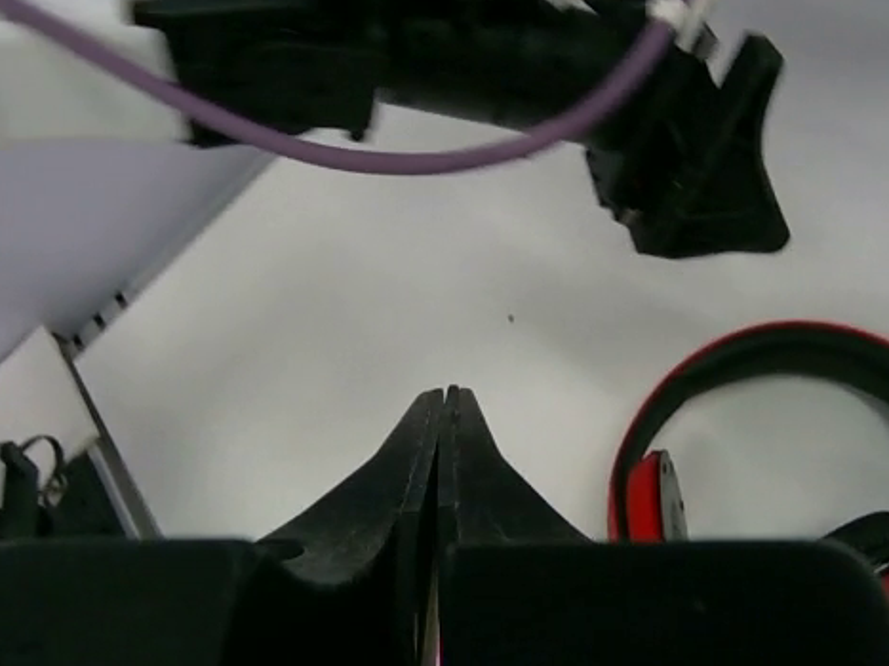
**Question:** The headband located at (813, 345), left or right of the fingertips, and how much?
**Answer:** right by 19.0cm

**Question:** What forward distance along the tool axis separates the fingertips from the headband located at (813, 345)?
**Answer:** 16.4cm

